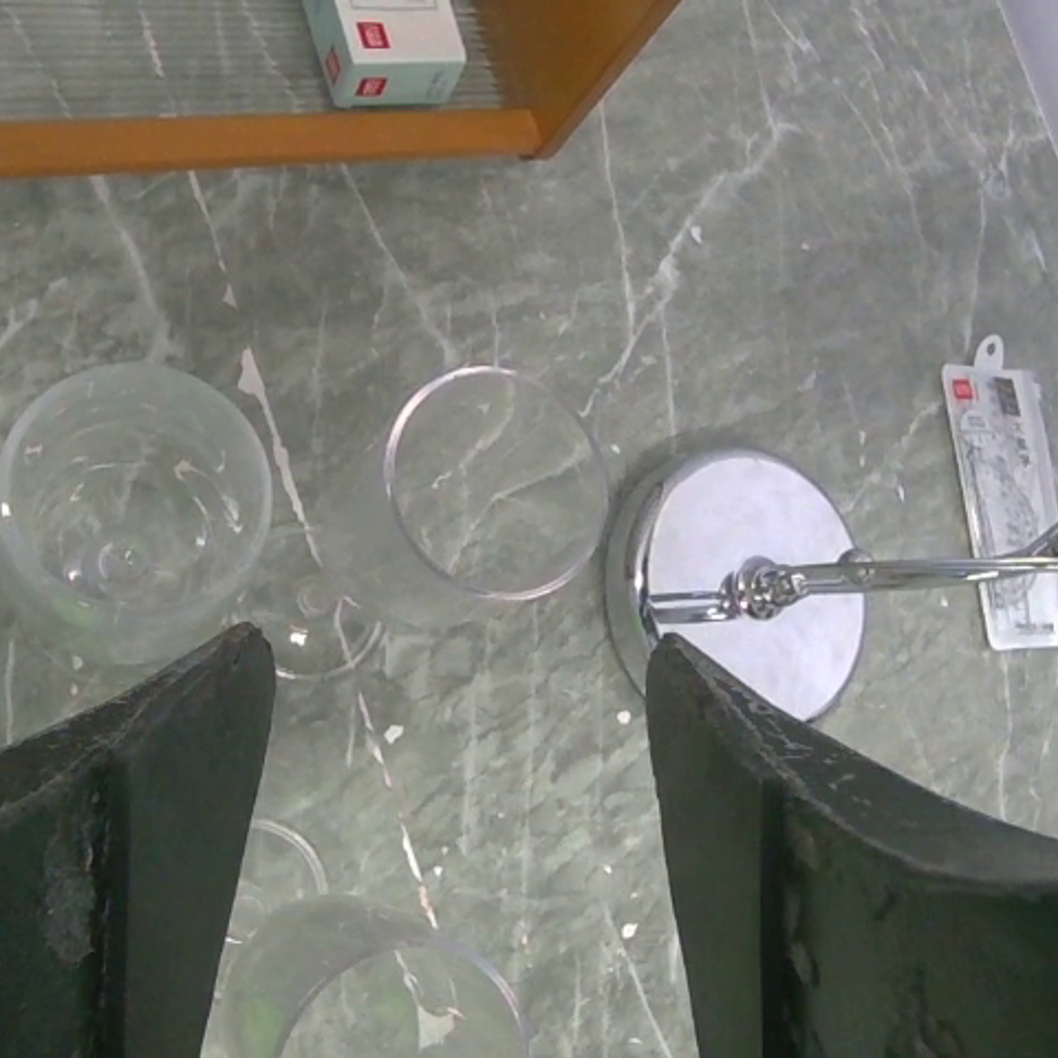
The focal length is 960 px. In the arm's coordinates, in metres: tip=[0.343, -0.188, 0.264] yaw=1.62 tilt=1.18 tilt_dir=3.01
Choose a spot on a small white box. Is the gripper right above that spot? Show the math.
Small white box: at (391, 49)
Going straight down, the gripper lands at: (228, 727)
Gap right in the image ≈ 0.038 m
Gap up in the image ≈ 0.284 m
Image right, in the arm's axes = (cos(yaw), sin(yaw)) = (cos(1.62), sin(1.62)) = (-0.049, 0.999)
Image up, in the arm's axes = (-sin(yaw), cos(yaw)) = (-0.999, -0.049)
Move = gap right × image right + gap up × image up = 0.038 × (-0.049, 0.999) + 0.284 × (-0.999, -0.049) = (-0.286, 0.024) m
New position = tip + move = (0.343, -0.188) + (-0.286, 0.024) = (0.057, -0.164) m
Distance to move = √((-0.286)² + 0.024²) = 0.287 m
Lined up (within 0.02 m)? 0.287 ≥ 0.02, so no
